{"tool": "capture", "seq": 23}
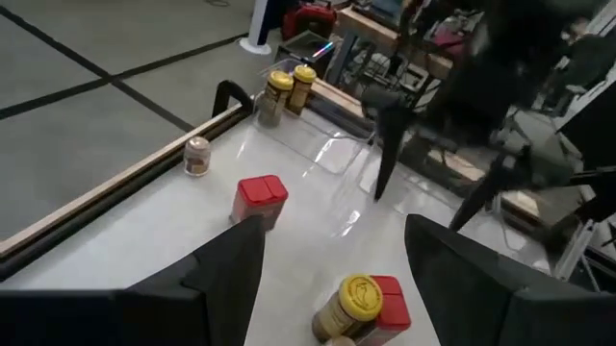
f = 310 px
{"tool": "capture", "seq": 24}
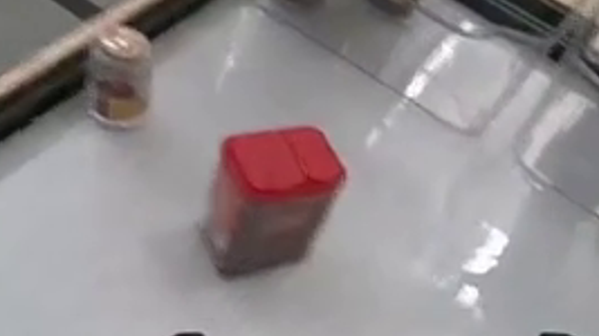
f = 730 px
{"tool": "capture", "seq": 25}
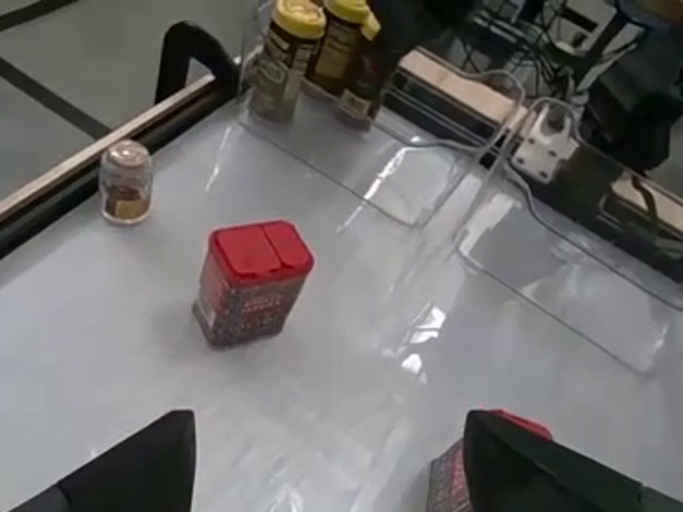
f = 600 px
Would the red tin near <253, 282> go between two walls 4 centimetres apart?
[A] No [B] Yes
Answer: A
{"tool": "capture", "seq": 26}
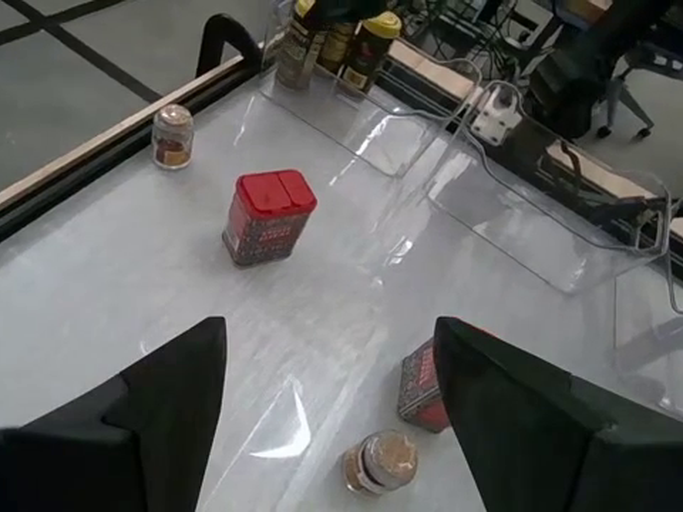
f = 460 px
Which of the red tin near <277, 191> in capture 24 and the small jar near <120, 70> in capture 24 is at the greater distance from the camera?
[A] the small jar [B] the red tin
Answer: A
